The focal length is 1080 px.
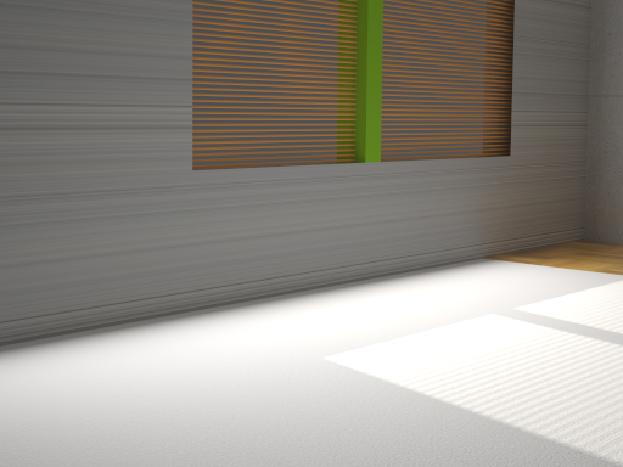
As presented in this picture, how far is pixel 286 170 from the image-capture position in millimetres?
5536

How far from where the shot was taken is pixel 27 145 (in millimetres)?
4413

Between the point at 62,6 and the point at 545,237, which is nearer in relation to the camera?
the point at 62,6

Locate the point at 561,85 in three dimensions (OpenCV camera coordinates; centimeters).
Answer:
(179, -106, 756)

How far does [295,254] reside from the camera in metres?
5.64

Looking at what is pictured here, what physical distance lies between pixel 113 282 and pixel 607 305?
241cm

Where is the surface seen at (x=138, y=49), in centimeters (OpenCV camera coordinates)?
(-76, -81, 477)

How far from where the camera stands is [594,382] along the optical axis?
3824 millimetres

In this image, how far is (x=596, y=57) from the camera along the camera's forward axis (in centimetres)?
779

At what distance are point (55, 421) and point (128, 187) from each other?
162 cm

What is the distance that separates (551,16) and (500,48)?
0.44m

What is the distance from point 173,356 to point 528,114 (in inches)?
152

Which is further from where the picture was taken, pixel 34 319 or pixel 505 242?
pixel 505 242

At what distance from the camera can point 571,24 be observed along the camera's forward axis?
24.9 ft

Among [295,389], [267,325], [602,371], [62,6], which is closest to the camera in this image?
[295,389]

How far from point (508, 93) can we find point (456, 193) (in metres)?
1.16

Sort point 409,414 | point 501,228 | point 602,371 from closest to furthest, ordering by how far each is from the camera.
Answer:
point 409,414 < point 602,371 < point 501,228

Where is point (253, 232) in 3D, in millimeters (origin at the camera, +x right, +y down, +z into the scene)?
(-284, -4, 5399)

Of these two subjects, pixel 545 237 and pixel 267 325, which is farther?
pixel 545 237

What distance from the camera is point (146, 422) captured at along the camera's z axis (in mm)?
3365

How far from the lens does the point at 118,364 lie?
4109mm

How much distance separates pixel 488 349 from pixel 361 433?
4.11 ft

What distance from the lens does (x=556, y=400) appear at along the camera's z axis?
3590mm
